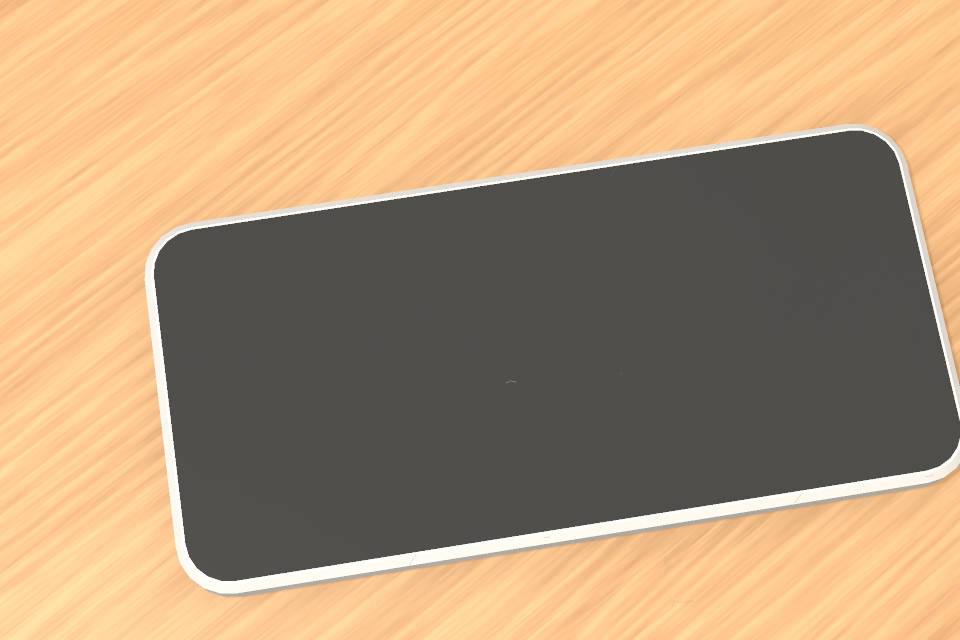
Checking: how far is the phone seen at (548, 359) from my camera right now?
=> 33 centimetres, roughly.
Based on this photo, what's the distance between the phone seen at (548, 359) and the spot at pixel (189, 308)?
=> ~7 centimetres
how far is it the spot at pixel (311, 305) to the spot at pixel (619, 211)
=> Somewhere around 6 centimetres.
